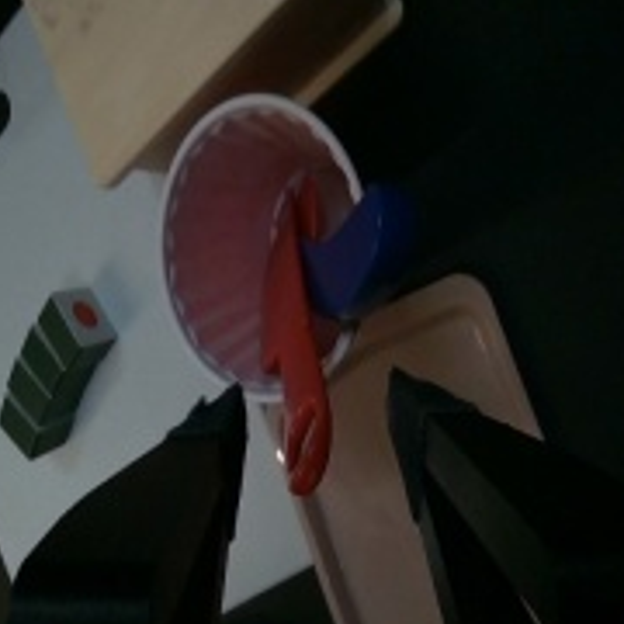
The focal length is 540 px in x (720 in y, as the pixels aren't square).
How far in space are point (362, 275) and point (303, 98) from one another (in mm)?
166

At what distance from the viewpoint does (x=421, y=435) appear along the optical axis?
0.12m

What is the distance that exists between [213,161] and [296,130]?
0.04 m

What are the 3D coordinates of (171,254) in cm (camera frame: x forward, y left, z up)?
(25.2, 6.6, 2.0)

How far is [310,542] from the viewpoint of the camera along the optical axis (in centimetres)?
34.2

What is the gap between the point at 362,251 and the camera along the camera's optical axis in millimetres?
180

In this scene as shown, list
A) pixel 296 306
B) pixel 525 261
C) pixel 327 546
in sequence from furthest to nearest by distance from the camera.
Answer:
pixel 327 546, pixel 525 261, pixel 296 306

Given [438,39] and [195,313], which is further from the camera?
[438,39]

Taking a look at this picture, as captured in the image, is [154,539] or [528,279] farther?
[528,279]

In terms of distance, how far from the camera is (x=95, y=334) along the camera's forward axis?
1.197 feet

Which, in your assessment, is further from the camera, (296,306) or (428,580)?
(428,580)

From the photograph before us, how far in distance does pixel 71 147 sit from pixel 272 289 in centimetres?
19.7

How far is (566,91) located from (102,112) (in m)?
0.23

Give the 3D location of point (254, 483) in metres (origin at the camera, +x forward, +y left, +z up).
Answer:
(0.359, 0.038, -0.086)

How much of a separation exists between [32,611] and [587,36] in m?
0.31

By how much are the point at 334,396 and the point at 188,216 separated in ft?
0.43

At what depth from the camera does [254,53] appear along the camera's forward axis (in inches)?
9.48

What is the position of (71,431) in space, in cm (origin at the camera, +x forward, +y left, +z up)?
(40.5, 18.5, -6.9)

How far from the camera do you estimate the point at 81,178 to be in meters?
0.38

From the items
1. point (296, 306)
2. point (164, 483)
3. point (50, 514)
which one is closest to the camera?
point (164, 483)

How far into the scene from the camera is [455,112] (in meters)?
0.30

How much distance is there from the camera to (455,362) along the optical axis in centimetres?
31.3

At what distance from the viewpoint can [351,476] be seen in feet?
1.11
